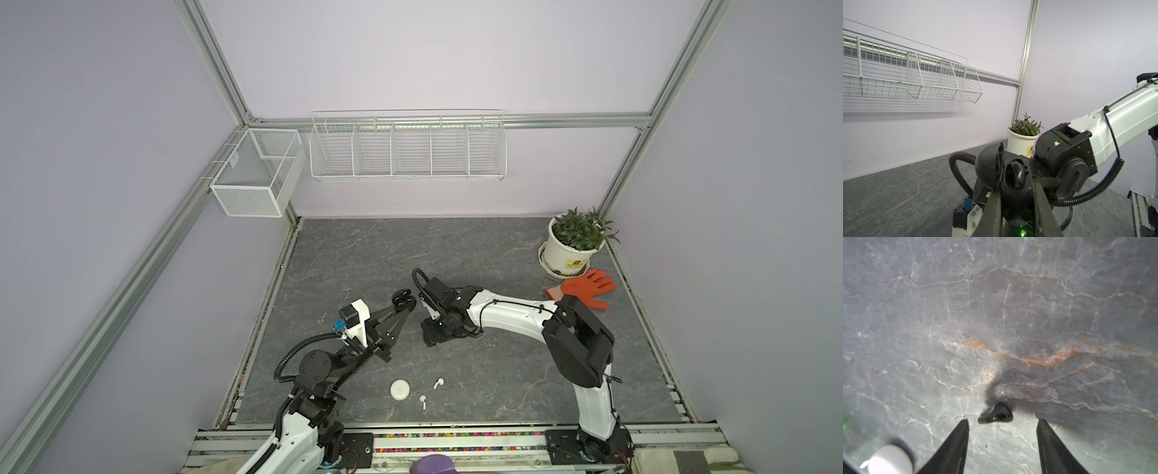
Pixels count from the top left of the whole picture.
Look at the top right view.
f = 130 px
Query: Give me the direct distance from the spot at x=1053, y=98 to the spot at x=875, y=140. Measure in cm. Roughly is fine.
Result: That's roughly 84cm.
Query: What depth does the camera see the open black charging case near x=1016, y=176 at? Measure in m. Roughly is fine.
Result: It's 0.08m away.
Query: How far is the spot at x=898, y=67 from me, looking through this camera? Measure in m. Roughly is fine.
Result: About 0.49m from the camera.
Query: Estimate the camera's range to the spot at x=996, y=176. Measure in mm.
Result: The depth is 81mm.
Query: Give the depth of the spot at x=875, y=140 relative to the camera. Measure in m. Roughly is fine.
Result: That's 0.51m.
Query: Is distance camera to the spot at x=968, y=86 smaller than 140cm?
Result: Yep.
